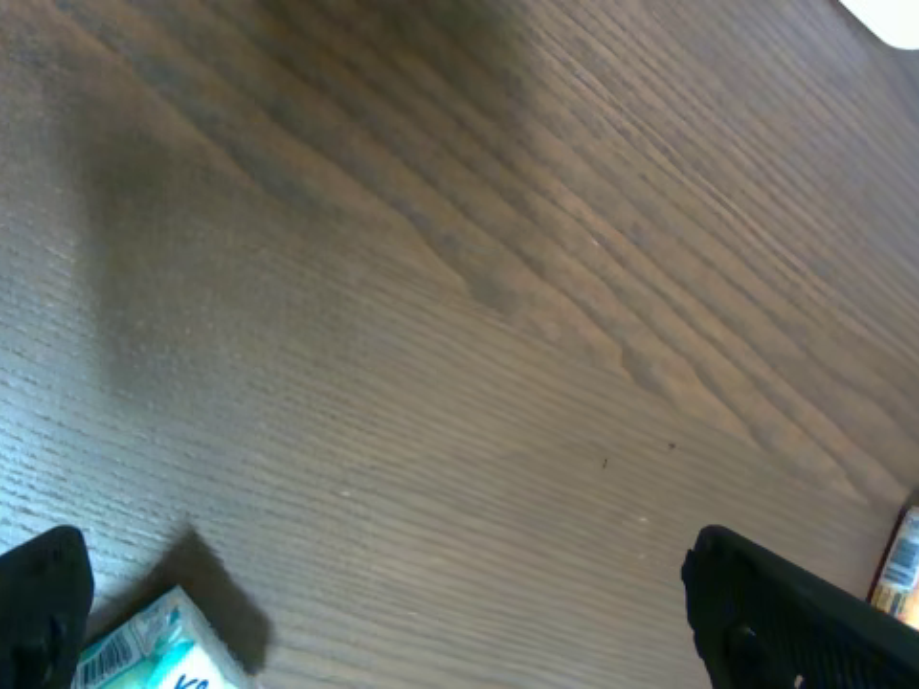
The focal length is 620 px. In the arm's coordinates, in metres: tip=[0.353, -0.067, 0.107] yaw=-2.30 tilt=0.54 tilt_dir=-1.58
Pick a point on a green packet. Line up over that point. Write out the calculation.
Green packet: at (161, 651)
Spot straight below the gripper: (229, 409)
Gap right in the image ≈ -0.026 m
Gap up in the image ≈ -0.062 m
Image right, in the arm's axes = (cos(yaw), sin(yaw)) = (cos(-2.30), sin(-2.30)) = (-0.666, -0.746)
Image up, in the arm's axes = (-sin(yaw), cos(yaw)) = (0.746, -0.666)
Move = gap right × image right + gap up × image up = -0.026 × (-0.666, -0.746) + (-0.062) × (0.746, -0.666) = (-0.029, 0.061) m
New position = tip + move = (0.353, -0.067) + (-0.029, 0.061) = (0.324, -0.006) m
Distance to move = √((-0.029)² + 0.061²) = 0.068 m
Lined up before the move (within 0.02 m)? 0.068 ≥ 0.02, so no
